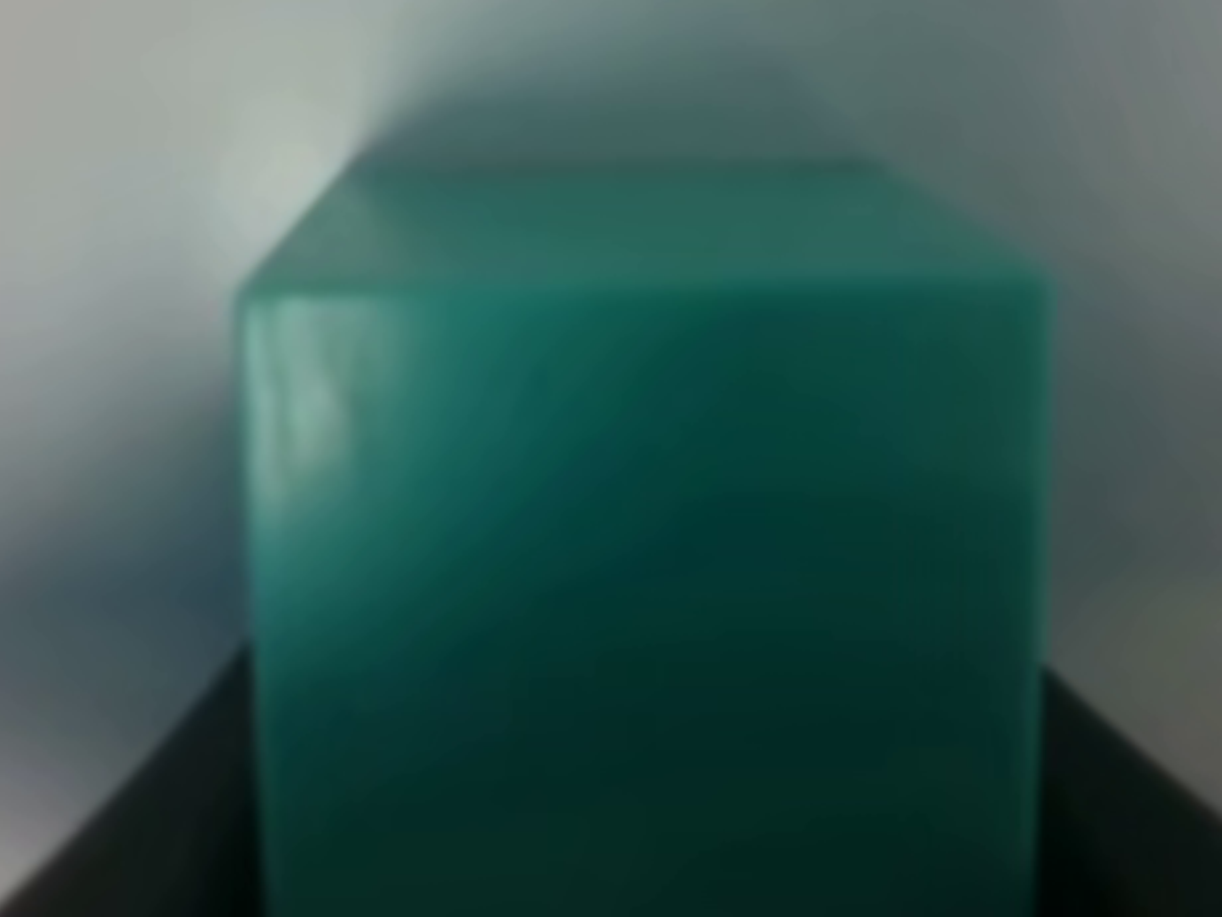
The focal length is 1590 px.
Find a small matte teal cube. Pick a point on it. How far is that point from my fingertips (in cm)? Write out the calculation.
Where the fingertips would meet: at (604, 700), depth ~ 12.0 cm
Small matte teal cube: at (641, 548), depth ~ 8.5 cm
Forward = object depth - fingertip depth = 8.5 - 12.0 = -3.5 cm
Right of the fingertips ~ 0.1 cm
Down from the fingertips ~ -1.7 cm
Distance = sqrt(forward**2 + right**2 + down**2) = sqrt((-3.5)**2 + 0.1**2 + (-1.7)**2) = 3.9 cm
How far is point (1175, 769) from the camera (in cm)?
12.2
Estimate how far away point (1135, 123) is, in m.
0.110
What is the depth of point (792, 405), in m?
0.083
